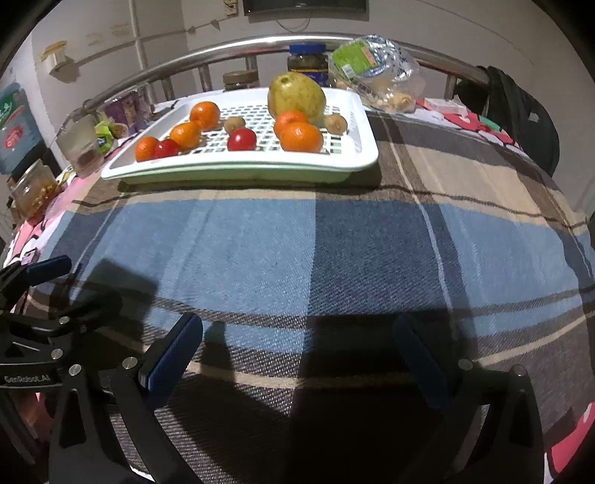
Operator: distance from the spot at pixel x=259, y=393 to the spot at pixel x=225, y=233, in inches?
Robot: 4.5 in.
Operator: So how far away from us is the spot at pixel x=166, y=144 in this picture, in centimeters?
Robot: 20.3 cm.
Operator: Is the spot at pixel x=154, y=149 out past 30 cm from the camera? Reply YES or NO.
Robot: NO.
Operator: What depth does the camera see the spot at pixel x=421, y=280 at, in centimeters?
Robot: 13.4 cm.
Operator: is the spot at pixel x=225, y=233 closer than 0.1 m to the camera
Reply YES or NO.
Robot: NO.
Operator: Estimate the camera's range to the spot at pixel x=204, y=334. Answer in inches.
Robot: 4.7 in.
